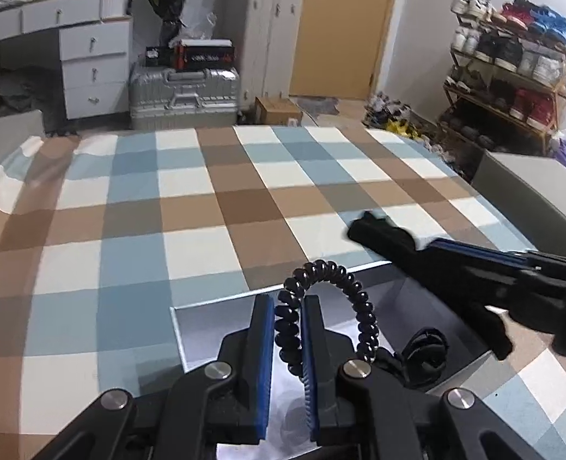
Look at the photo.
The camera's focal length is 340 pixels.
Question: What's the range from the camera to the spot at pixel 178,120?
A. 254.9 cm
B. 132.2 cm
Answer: B

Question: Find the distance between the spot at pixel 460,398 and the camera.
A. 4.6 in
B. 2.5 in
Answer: B

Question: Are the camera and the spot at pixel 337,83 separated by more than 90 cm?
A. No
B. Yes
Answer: B

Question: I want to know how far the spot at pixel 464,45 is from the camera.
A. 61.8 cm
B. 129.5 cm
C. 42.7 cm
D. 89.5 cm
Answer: B

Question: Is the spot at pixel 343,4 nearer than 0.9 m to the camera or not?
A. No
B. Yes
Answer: A

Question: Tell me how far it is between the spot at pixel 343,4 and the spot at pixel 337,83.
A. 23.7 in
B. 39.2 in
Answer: A

